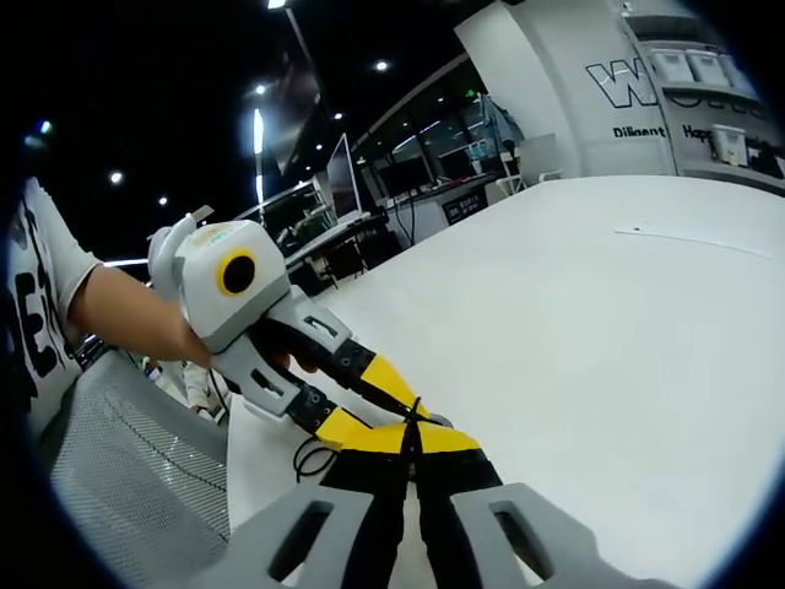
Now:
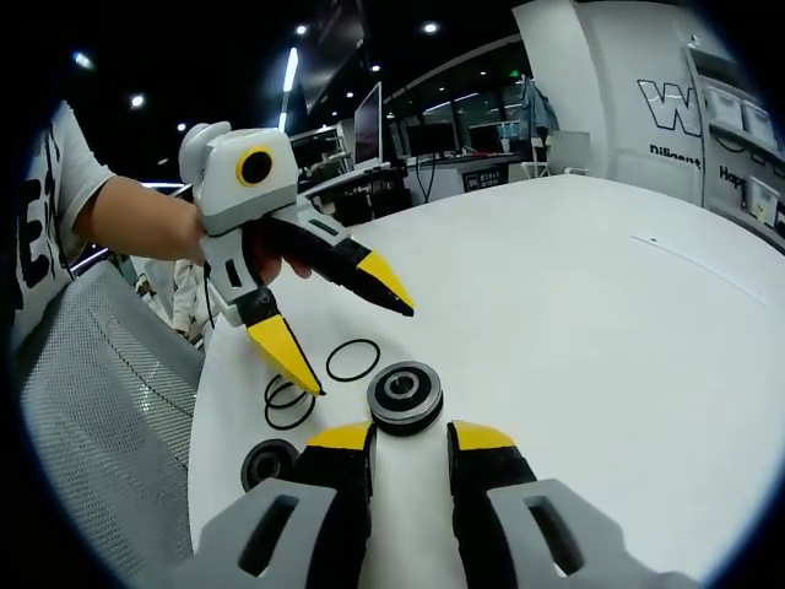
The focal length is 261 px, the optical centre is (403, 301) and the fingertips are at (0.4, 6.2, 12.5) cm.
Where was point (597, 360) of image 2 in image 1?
[601, 369]
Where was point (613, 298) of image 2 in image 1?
[607, 303]
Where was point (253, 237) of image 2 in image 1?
[258, 333]
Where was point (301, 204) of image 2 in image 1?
[294, 296]
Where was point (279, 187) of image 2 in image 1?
[267, 284]
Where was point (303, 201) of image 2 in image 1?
[296, 292]
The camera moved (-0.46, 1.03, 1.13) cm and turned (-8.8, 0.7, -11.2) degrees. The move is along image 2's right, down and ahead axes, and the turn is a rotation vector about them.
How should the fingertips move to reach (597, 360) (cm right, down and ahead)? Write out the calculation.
In image 1: (601, 369)
Lens distortion: too large to triangulate
Depth by eye ≈ 13.3 cm
Right of the camera ≈ 12.8 cm
Down from the camera ≈ 3.8 cm
Offset = (right, down, depth) - fingertips = (12.8, 3.8, 13.3) - (0.4, 6.2, 12.5) = (12.4, -2.4, 0.8) cm
Between the fingers? no
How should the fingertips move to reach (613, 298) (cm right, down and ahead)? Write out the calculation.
In image 1: (607, 303)
Lens distortion: too large to triangulate
Depth by eye ≈ 17.6 cm
Right of the camera ≈ 18.7 cm
Down from the camera ≈ -0.3 cm
Offset = (right, down, depth) - fingertips = (18.7, -0.3, 17.6) - (0.4, 6.2, 12.5) = (18.3, -6.5, 5.1) cm
Between the fingers? no
